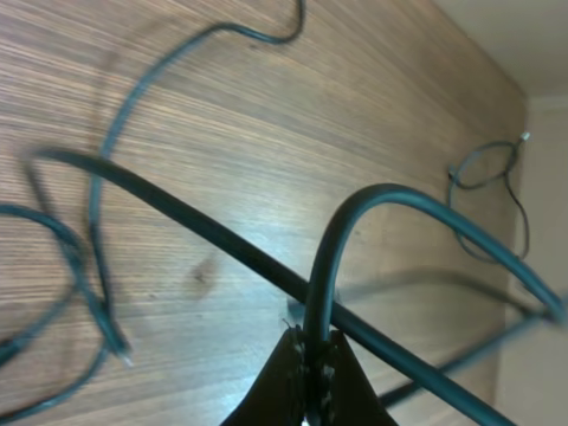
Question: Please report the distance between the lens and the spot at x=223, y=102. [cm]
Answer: Close to 32.1 centimetres.

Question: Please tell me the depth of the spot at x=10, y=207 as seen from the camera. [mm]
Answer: Its depth is about 238 millimetres.

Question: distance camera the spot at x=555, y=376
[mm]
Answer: Roughly 690 millimetres.

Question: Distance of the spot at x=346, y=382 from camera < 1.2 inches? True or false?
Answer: False.

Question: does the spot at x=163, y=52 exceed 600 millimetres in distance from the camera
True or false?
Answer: False.

